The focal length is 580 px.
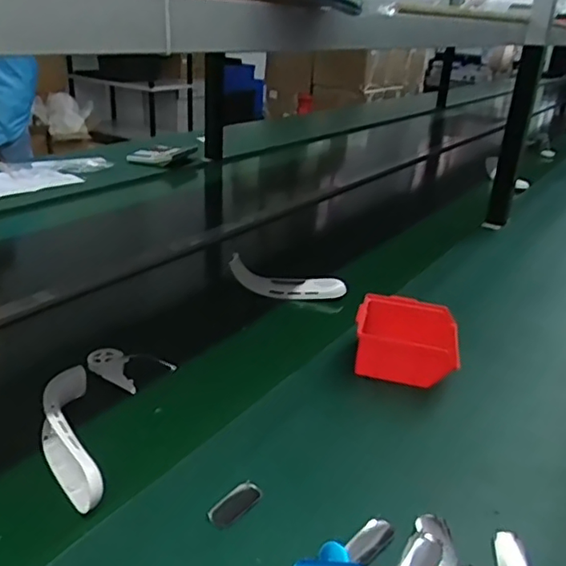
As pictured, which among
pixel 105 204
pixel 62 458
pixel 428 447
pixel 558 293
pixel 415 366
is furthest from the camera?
pixel 105 204

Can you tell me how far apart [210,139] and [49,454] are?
122.1cm

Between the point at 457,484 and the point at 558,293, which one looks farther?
the point at 558,293

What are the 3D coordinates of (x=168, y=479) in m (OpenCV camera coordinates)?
(-0.112, 0.193, 0.565)

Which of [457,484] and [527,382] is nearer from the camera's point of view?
[457,484]

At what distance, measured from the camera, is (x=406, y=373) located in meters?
0.726

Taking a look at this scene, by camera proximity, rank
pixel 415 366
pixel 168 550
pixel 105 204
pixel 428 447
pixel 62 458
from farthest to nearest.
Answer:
pixel 105 204, pixel 415 366, pixel 428 447, pixel 62 458, pixel 168 550

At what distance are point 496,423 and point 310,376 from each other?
22.5cm

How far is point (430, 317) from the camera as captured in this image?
0.773m

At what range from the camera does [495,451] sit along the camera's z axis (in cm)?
64.2

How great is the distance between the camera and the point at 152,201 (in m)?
1.879

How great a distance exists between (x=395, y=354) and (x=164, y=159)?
1.094 m

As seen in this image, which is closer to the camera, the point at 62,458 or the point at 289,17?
the point at 289,17

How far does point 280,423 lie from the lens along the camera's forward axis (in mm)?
643

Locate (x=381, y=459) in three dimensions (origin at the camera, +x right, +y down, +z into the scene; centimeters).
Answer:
(10.7, 19.2, 62.6)

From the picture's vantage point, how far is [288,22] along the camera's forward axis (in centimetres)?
54.3

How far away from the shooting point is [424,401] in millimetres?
717

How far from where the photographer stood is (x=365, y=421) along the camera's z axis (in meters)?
0.680

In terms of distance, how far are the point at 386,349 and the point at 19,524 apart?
0.439 m

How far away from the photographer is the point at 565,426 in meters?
0.686

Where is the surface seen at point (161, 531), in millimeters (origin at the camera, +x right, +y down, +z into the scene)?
(-108, 220, 513)

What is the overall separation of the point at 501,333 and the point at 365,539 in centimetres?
44.8

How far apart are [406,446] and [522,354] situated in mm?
255
